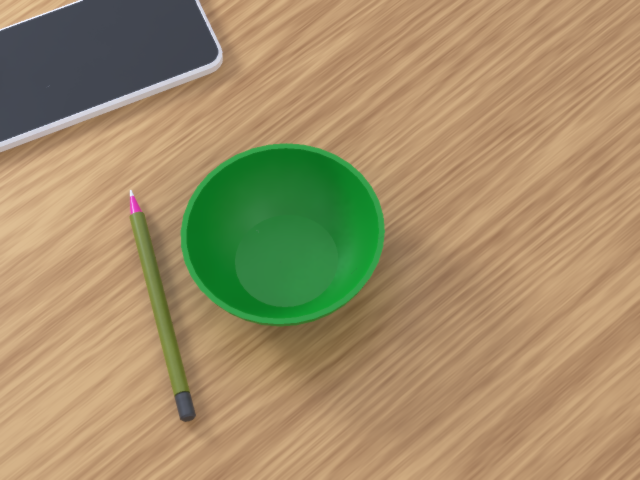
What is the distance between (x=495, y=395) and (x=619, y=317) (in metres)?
0.08

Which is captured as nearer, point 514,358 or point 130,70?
point 514,358

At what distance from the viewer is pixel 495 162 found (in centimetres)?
93.5

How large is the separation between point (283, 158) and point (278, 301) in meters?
0.08

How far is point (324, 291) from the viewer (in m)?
0.90

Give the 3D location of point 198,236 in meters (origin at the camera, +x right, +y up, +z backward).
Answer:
(-0.063, 0.002, -0.895)

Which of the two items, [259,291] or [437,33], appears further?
[437,33]

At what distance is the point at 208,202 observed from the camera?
0.90 m

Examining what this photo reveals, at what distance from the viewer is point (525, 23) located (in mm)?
977

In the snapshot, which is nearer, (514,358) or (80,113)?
(514,358)

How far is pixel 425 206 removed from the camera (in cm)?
92.5

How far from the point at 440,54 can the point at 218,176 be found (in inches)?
6.20

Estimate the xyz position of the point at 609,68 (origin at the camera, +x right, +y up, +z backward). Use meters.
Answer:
(0.162, 0.096, -0.960)

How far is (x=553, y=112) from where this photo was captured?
94.9cm

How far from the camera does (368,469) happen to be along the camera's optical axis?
2.810 feet

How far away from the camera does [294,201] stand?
92.0 centimetres
